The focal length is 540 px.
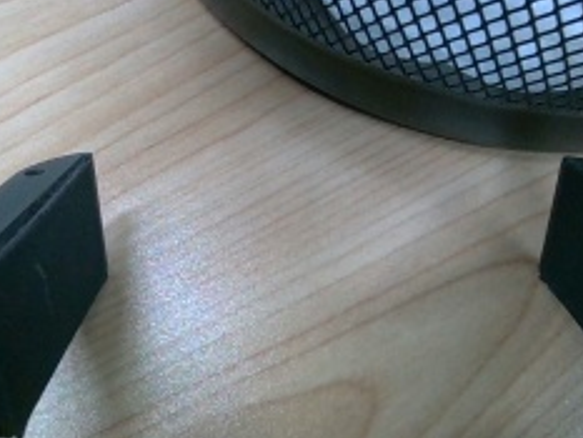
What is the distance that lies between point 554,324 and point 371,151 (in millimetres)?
65

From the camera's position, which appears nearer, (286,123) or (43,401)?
(43,401)

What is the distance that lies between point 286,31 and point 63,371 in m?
0.10

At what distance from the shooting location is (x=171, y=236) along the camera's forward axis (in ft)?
0.46

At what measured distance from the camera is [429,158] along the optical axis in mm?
153

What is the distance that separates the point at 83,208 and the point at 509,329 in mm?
104

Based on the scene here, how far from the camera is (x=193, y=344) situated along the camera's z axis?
13.1cm

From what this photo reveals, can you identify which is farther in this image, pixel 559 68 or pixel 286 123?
pixel 286 123

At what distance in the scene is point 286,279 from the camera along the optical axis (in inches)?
5.44

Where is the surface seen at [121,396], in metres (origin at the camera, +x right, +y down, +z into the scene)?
(-0.039, 0.041, 0.125)

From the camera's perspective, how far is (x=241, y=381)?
0.13 meters

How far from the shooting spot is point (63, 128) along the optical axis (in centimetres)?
14.9

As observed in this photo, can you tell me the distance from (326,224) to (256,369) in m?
0.04

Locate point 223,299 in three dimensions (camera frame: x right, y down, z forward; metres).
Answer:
(-0.017, 0.020, 0.135)

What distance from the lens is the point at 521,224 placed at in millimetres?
147

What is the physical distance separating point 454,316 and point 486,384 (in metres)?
0.02

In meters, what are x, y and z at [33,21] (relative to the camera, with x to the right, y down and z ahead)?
(-0.079, -0.060, 0.162)

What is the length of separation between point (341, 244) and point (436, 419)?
0.05m

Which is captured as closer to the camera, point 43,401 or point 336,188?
point 43,401

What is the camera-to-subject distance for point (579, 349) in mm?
135

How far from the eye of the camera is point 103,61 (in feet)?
0.52
